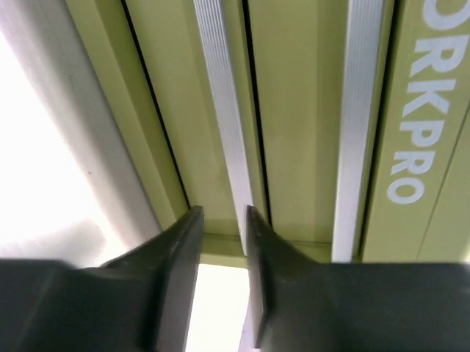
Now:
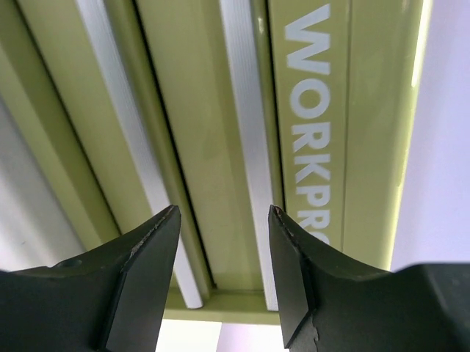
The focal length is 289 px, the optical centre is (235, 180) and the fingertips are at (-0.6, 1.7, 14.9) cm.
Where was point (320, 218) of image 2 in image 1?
[421, 162]
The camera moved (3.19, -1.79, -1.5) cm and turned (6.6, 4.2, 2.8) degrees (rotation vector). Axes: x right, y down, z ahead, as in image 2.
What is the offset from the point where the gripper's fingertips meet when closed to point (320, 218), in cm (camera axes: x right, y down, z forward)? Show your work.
Match in image 1: (421, 162)
Lens distortion: small
With the camera's turn undone = (421, 162) rotated by (-6.6, -4.2, -2.8) degrees = (392, 187)
Disparity in x = 392 - 320 = 72 px
Pixels from centre = 392 - 235 = 157 px
Depth = (focal length * move right - pixels from centre * move ahead) / disparity = (289 * 3.19 - 157 * (-1.5)) / 72 = (921.91 - (-235.5)) / 72 = 1157.41 / 72 = 16.1 cm
Right of the camera = (x - centre x) * depth / focal length = (320 - 235) * 16.1 / 289 = 4.7 cm
Down from the camera = (y - centre y) * depth / focal length = (218 - 180) * 16.1 / 289 = 2.1 cm
From the fingertips = (right, down, depth) - fingertips = (4.7, 2.1, 16.1) - (-0.6, 1.7, 14.9) = (5.3, 0.4, 1.2) cm
Between the fingers? no
